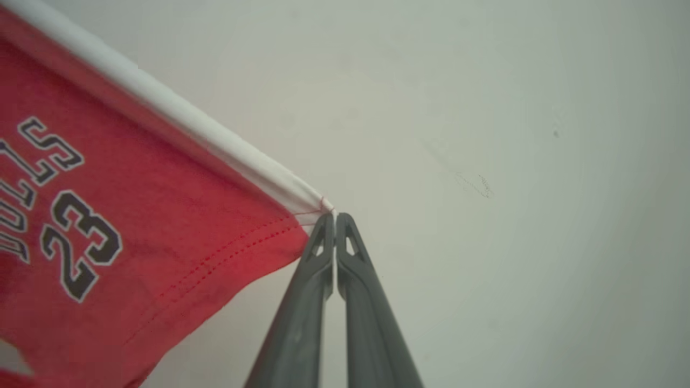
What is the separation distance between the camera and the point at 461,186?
0.23 metres

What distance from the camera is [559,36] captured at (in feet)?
0.77

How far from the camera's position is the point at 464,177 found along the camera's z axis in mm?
227

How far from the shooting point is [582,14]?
0.23 metres

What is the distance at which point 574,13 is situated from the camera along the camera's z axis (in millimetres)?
235
